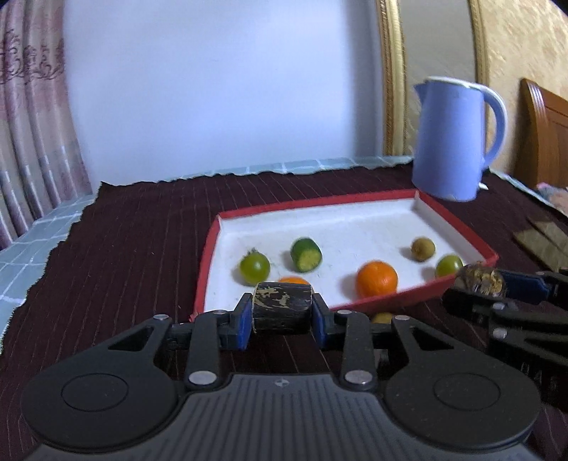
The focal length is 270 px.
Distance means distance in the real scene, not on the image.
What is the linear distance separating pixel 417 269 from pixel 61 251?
0.580 meters

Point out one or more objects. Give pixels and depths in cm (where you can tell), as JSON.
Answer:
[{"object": "small fruit", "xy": [382, 317]}, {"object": "red-rimmed white tray", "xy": [209, 248], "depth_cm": 30.1}, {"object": "blue kettle", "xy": [454, 138], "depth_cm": 39.3}, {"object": "brown kiwi", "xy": [423, 248], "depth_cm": 28.0}]

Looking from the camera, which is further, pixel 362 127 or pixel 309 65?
pixel 362 127

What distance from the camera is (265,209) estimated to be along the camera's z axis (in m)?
0.369

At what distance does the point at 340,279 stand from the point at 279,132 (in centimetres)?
71.8

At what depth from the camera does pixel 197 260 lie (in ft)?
1.099

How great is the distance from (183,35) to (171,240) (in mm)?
782

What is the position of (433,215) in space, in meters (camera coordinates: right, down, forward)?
(0.229, -0.032, 0.354)

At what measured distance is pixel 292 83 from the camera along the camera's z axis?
30.67 inches

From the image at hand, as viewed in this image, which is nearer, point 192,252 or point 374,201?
point 192,252

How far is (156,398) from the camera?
0.049 metres

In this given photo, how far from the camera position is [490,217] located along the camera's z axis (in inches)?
14.51

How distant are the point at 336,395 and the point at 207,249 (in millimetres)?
263

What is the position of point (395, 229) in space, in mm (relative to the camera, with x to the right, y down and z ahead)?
(162, -9, 356)

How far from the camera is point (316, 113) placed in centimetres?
83.0

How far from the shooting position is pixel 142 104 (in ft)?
2.662

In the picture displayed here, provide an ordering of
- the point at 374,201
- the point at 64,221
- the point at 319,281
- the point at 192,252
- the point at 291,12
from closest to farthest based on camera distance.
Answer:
the point at 319,281, the point at 192,252, the point at 374,201, the point at 64,221, the point at 291,12

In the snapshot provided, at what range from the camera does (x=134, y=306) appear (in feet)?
0.868
